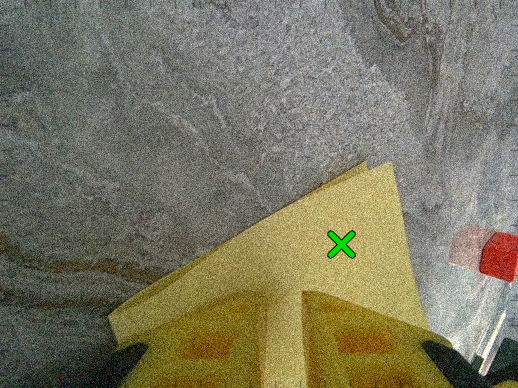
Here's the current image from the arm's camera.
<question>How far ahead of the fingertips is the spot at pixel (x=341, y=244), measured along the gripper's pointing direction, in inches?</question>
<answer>1.1 inches</answer>
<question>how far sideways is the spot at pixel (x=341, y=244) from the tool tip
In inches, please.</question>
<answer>right by 0.8 inches</answer>
